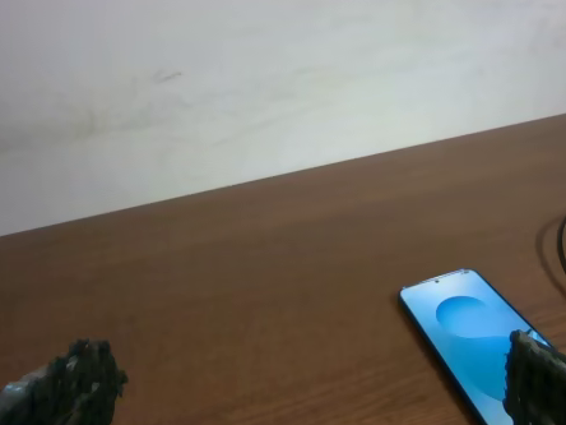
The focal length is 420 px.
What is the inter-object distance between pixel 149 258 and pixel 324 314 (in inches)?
9.25

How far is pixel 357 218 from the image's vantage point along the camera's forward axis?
48.6 centimetres

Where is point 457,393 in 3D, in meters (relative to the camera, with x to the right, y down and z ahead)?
(0.116, 0.121, 0.267)

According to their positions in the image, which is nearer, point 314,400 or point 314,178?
point 314,400

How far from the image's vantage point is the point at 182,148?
596 mm

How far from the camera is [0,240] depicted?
1.984ft

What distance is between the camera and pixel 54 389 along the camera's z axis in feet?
0.25

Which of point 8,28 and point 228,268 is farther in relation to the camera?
point 8,28

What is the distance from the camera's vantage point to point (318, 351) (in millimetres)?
322

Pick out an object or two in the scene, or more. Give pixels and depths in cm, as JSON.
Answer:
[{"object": "pale wall", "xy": [287, 73], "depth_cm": 57.0}]

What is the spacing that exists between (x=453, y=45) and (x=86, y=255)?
0.57 metres

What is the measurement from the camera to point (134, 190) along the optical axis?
614 mm

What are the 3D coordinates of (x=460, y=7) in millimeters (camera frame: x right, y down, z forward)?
(249, -287, 559)

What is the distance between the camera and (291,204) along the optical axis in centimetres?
54.4

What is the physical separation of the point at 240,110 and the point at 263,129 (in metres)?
0.04

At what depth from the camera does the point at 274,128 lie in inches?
23.67

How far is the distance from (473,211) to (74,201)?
1.751 feet

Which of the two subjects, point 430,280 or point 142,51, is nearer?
point 430,280
